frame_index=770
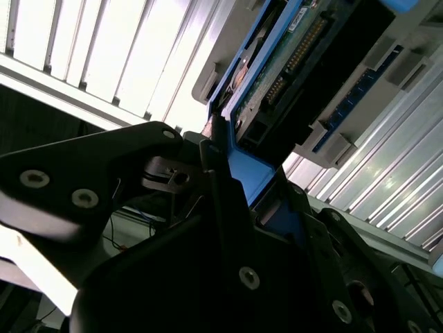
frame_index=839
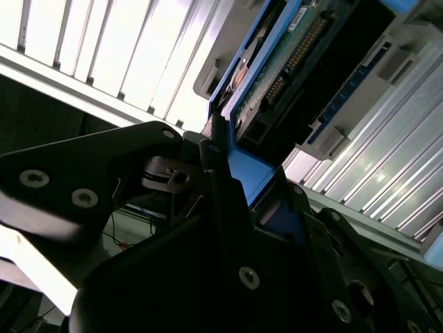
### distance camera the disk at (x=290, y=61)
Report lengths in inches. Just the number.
4.6

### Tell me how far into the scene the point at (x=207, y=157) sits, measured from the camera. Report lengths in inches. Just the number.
4.2

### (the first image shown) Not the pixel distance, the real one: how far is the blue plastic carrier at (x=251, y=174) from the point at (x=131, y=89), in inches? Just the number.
9.3

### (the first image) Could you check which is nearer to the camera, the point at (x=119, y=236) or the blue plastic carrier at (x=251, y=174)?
blue plastic carrier at (x=251, y=174)

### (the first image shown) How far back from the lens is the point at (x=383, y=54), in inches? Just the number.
10.6

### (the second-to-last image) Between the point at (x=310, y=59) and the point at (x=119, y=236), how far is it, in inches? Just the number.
55.6

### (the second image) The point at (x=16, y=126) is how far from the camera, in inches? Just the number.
49.1

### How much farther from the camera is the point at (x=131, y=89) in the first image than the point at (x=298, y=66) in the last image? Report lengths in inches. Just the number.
7.9

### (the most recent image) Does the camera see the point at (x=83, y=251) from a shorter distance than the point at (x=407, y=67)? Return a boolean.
true

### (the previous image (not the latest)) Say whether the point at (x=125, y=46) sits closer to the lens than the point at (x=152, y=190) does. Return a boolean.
false

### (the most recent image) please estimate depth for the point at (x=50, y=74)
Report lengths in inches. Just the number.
12.8

